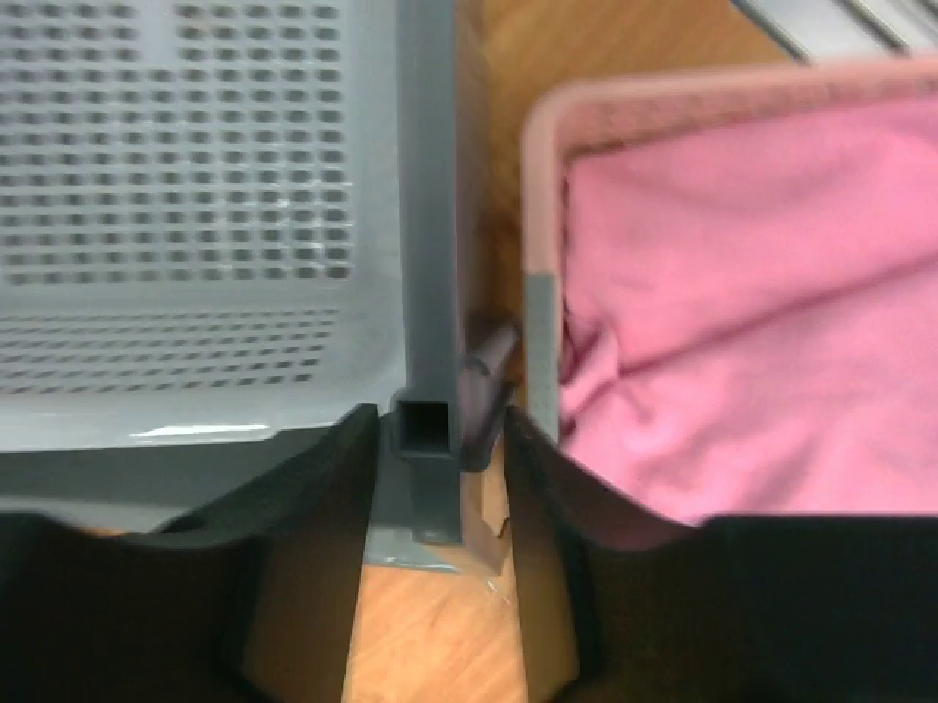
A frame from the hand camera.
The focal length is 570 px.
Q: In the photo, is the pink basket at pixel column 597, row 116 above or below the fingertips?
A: above
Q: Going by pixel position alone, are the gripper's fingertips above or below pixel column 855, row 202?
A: below
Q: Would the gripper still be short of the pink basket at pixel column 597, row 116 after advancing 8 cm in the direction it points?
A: yes
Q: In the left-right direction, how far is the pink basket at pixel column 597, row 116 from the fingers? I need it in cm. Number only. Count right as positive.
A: 5.6
